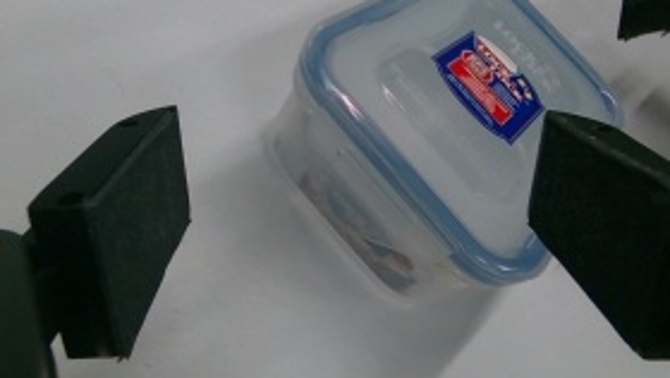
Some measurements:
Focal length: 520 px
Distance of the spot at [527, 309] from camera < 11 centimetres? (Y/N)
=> N
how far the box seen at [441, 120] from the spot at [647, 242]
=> roughly 7.8 centimetres
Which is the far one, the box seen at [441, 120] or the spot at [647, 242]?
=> The box seen at [441, 120], by depth.
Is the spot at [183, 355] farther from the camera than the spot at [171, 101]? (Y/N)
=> N
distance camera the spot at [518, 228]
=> It's about 14.5 centimetres away.
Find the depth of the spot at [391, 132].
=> 14.1 centimetres, roughly.
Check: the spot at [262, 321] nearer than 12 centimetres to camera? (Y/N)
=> N
